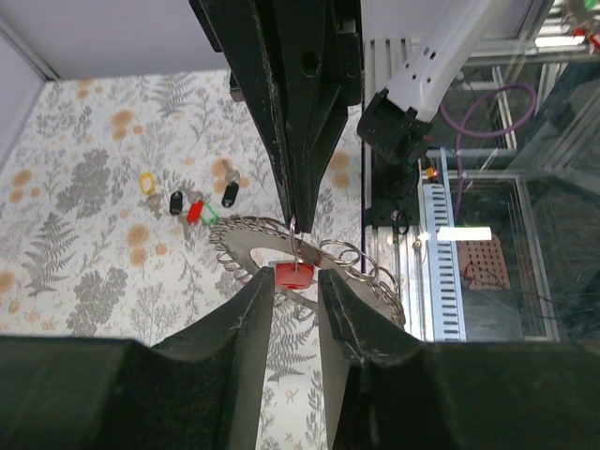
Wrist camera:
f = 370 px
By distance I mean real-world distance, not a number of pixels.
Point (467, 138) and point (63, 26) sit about 0.821 m from each other.
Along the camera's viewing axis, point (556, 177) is 0.552 m out.
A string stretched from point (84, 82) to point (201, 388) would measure 0.949 m.
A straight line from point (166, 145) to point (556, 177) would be 0.661 m long.
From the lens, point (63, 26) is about 0.740 m away.
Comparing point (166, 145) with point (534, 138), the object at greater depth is point (166, 145).
